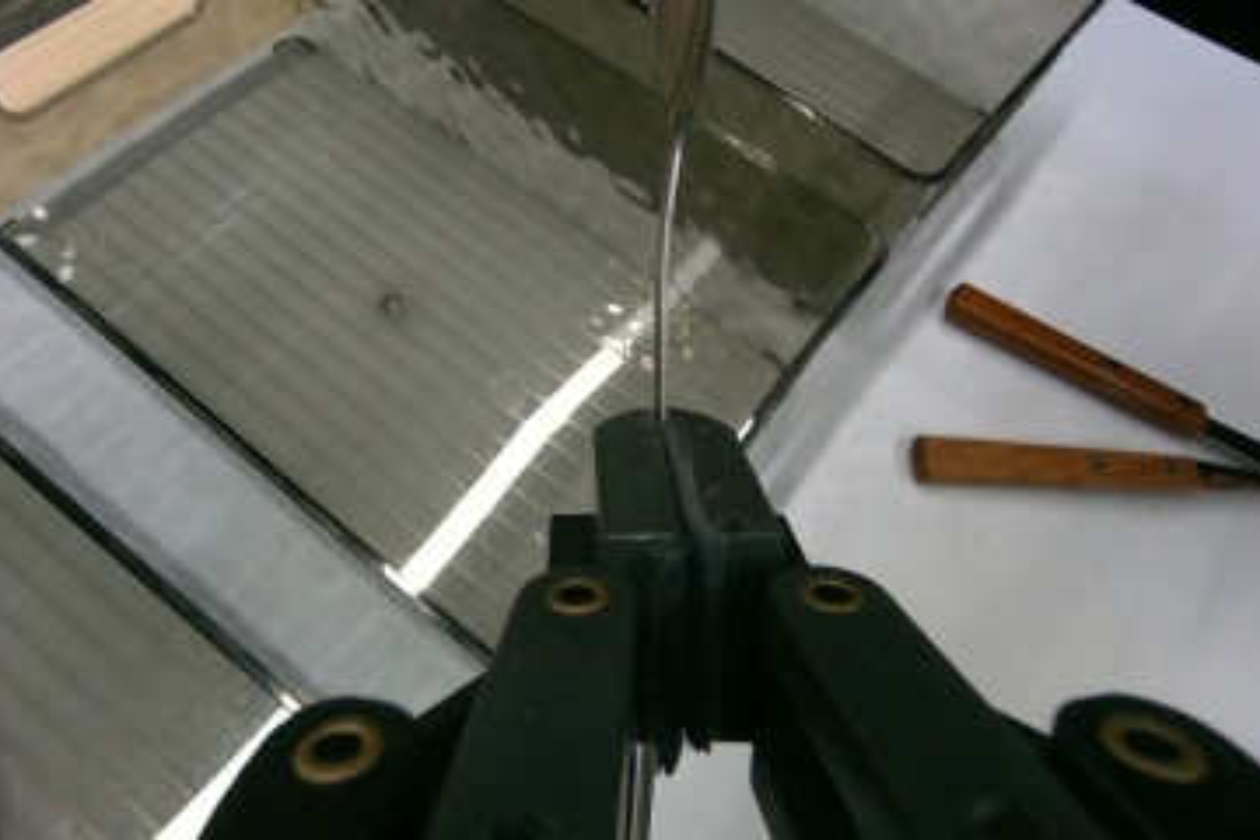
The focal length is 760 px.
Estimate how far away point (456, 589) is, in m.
0.233
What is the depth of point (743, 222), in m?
0.241
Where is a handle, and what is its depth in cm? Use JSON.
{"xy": [978, 313], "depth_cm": 28.5}
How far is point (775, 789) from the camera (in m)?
0.072
